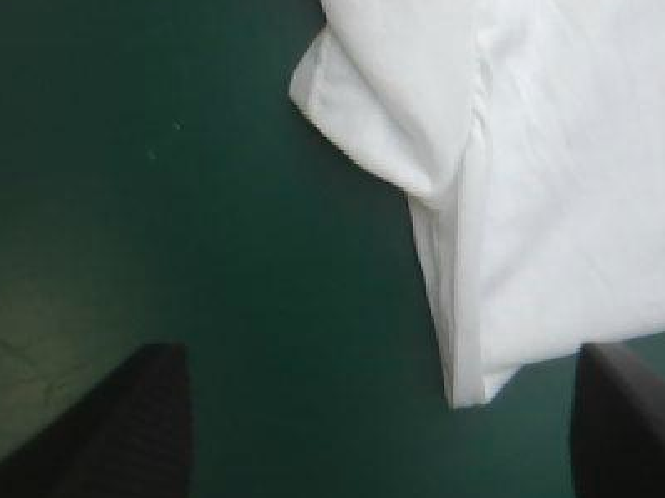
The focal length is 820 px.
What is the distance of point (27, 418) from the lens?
29.8 cm

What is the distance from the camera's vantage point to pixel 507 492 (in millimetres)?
289

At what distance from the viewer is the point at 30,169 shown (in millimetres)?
294

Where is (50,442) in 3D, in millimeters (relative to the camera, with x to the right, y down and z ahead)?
(-30, 20, 92)

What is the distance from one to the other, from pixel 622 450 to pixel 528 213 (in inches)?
7.36

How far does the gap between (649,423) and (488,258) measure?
18.9 cm

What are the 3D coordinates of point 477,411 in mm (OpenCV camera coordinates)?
(50, 56, 288)

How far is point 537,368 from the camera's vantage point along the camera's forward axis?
28.6 centimetres

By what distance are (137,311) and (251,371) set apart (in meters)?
0.045

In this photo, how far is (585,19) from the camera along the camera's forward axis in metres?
0.275

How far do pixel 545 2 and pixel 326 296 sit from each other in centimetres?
12.7

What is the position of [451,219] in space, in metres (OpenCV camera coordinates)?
(0.040, -0.010, 0.272)

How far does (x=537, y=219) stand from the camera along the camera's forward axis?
28.0 cm

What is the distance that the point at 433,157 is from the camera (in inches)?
10.32

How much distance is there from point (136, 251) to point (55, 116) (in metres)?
0.055

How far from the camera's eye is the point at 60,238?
0.966 ft

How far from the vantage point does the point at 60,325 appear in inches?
11.65

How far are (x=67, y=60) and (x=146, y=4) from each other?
0.034 metres
